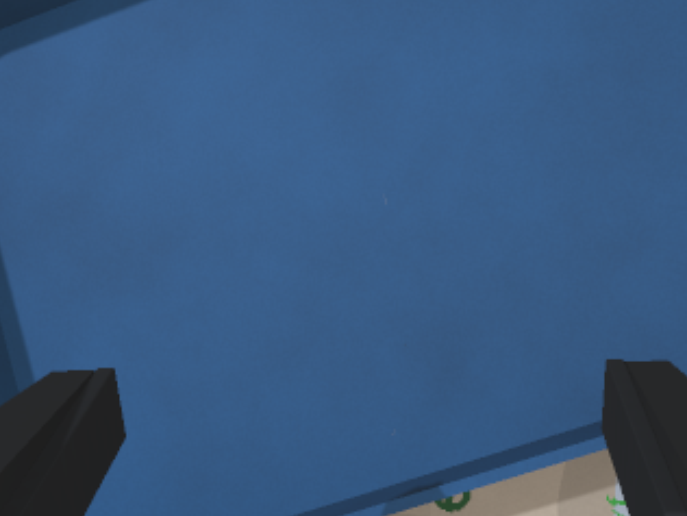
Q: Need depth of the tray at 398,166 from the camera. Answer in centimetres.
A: 19.2cm
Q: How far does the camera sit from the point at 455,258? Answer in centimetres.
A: 18.9cm
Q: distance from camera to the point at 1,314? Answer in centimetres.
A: 21.1cm
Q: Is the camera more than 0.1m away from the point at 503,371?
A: yes
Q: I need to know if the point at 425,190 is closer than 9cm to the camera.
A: no
